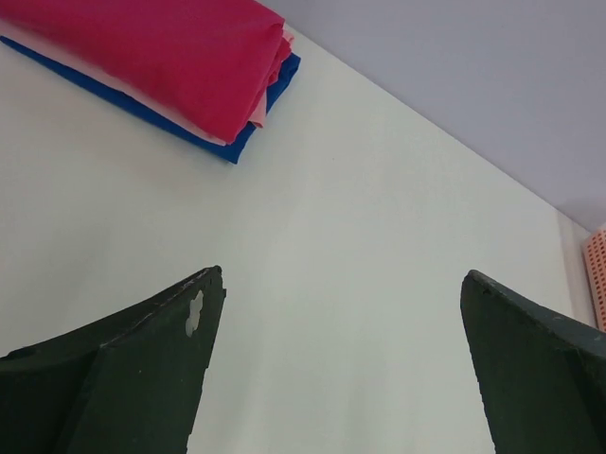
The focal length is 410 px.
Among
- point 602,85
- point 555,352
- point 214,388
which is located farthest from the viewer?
point 602,85

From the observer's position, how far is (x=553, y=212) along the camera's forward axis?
0.784 metres

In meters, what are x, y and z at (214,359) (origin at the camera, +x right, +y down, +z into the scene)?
(-0.075, 0.114, 0.356)

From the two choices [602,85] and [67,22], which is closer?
[67,22]

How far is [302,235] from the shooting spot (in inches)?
18.04

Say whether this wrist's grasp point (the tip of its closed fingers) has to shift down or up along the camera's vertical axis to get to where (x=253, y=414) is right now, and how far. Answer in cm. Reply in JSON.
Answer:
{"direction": "down", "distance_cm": 14.0}

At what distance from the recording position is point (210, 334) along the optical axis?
0.469 ft

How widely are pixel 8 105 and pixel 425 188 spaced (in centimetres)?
50.1

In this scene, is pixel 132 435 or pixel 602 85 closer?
pixel 132 435

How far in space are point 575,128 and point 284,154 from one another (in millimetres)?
509

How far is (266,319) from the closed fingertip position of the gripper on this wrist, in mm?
260

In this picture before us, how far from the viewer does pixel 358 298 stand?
45.6cm

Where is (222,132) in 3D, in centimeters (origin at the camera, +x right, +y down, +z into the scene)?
(-7.2, -8.6, 38.1)

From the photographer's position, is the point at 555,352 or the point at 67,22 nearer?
the point at 555,352

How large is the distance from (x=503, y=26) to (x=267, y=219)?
0.434m

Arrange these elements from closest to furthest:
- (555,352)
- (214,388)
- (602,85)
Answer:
(555,352)
(214,388)
(602,85)

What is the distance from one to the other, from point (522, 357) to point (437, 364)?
410 millimetres

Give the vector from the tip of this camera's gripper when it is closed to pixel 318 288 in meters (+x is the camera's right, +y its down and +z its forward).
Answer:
(0.004, 0.047, 0.289)

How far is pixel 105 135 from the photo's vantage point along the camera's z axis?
402 mm

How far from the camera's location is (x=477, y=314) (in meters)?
0.126

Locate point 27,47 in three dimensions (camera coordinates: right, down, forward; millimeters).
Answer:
(-249, -163, 390)

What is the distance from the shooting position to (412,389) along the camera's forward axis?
17.19 inches

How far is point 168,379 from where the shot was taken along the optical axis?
108mm

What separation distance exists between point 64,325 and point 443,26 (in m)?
0.583

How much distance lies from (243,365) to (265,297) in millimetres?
68

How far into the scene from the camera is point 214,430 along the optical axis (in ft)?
1.091

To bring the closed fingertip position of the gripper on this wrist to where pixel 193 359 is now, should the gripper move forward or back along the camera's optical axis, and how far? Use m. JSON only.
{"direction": "back", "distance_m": 0.023}
